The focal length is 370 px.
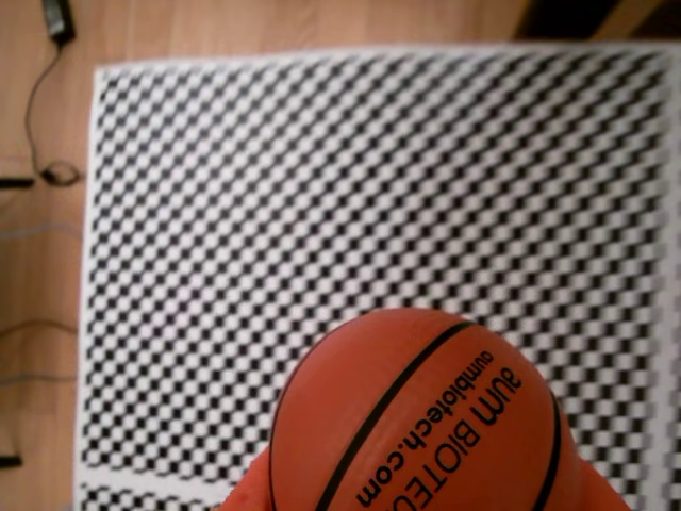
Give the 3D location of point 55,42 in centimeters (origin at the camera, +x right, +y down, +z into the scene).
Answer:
(-59.5, -46.1, 76.2)

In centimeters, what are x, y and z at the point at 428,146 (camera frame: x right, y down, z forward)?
(4.2, -5.4, 17.4)

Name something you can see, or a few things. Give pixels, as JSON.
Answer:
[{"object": "basketball", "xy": [416, 416]}]

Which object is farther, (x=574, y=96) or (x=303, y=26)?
(x=303, y=26)

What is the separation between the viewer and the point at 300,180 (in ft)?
0.597

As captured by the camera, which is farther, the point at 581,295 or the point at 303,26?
the point at 303,26

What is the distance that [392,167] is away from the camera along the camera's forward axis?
17.6 centimetres

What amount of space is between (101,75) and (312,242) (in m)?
0.147

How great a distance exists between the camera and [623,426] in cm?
16.4

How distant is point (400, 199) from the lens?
0.175 meters

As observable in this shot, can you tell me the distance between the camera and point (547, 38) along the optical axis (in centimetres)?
16.7

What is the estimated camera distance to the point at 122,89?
0.196 metres

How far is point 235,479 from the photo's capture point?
0.609ft

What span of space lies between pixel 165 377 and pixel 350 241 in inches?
4.67

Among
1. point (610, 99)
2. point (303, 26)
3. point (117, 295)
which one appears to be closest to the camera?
point (610, 99)

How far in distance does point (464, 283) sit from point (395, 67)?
0.351 feet

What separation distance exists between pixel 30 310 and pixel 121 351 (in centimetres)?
79.1

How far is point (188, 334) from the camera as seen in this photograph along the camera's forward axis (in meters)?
0.190
